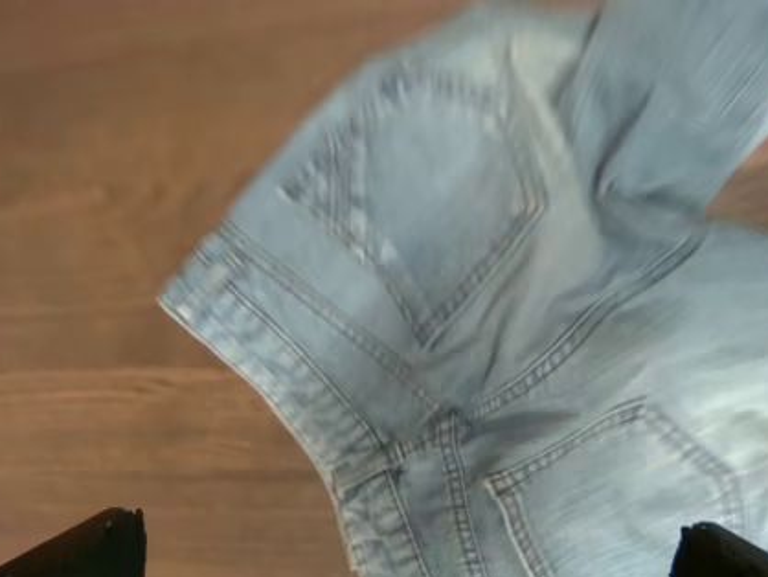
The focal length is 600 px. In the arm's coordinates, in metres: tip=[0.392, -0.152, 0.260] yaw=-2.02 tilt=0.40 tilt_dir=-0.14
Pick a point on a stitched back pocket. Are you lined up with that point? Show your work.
Stitched back pocket: at (601, 498)
Where the gripper would land: (468, 357)
Offset right in the image ≈ 0.078 m
Offset up in the image ≈ -0.078 m
Image right, in the arm's axes = (cos(yaw), sin(yaw)) = (cos(-2.02), sin(-2.02)) = (-0.434, -0.901)
Image up, in the arm's axes = (-sin(yaw), cos(yaw)) = (0.901, -0.434)
Move = offset right · image right + offset up · image up = 0.078 · (-0.434, -0.901) + (-0.078) · (0.901, -0.434) = (-0.104, -0.036) m
New position = tip + move = (0.392, -0.152) + (-0.104, -0.036) = (0.288, -0.188) m
Distance to move = √((-0.104)² + (-0.036)²) = 0.110 m
Lined up (within 0.02 m)? 0.110 ≥ 0.02, so no
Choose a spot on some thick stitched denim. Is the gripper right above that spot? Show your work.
Thick stitched denim: at (568, 370)
Where the gripper would land: (468, 357)
Offset right in the image ≈ 0.056 m
Offset up in the image ≈ -0.004 m
Image right, in the arm's axes = (cos(yaw), sin(yaw)) = (cos(-2.02), sin(-2.02)) = (-0.434, -0.901)
Image up, in the arm's axes = (-sin(yaw), cos(yaw)) = (0.901, -0.434)
Move = offset right · image right + offset up · image up = 0.056 · (-0.434, -0.901) + (-0.004) · (0.901, -0.434) = (-0.028, -0.049) m
New position = tip + move = (0.392, -0.152) + (-0.028, -0.049) = (0.364, -0.201) m
Distance to move = √((-0.028)² + (-0.049)²) = 0.056 m
Lined up (within 0.02 m)? 0.056 ≥ 0.02, so no
